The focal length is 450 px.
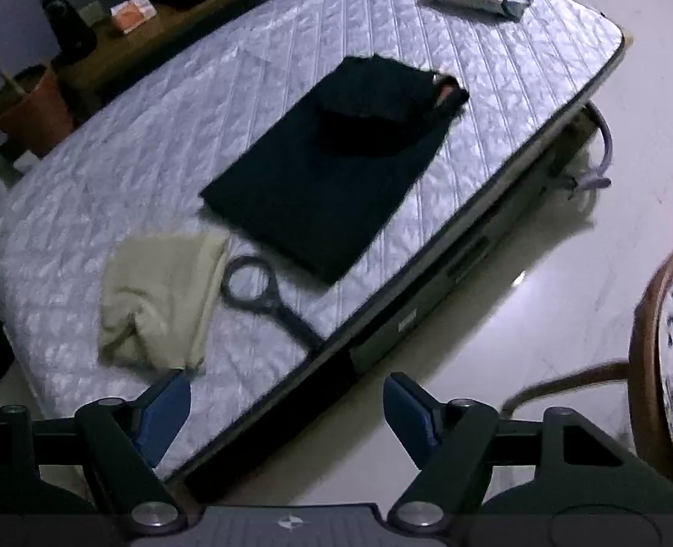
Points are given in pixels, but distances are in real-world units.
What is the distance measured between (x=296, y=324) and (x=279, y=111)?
0.376 m

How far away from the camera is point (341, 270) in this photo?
558 millimetres

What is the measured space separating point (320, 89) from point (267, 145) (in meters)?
0.136

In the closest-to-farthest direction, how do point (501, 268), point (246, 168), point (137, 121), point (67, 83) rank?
1. point (246, 168)
2. point (137, 121)
3. point (501, 268)
4. point (67, 83)

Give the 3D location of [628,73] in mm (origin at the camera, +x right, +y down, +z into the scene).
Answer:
(1015, -679, 1203)

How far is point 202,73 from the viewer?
2.625ft

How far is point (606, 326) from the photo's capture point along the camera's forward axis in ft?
2.840

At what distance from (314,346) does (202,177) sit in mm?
333

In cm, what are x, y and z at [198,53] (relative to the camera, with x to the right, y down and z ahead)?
(-27.9, -46.5, 83.8)

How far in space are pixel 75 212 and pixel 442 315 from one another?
0.741 m

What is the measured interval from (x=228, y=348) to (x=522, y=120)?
0.548m

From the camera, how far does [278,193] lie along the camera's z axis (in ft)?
2.027

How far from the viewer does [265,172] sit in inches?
25.22

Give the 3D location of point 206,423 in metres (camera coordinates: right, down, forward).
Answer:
(-0.150, 0.177, 0.496)

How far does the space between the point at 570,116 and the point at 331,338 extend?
1.857ft

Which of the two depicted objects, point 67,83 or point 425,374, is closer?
point 425,374

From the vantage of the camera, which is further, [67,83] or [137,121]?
[67,83]

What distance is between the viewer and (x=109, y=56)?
1.144 metres

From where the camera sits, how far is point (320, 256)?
1.855ft

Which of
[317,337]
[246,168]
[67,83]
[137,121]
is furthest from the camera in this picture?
[67,83]

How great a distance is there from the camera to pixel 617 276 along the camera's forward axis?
911 mm

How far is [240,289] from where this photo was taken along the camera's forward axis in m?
0.569

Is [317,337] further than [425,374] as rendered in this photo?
No
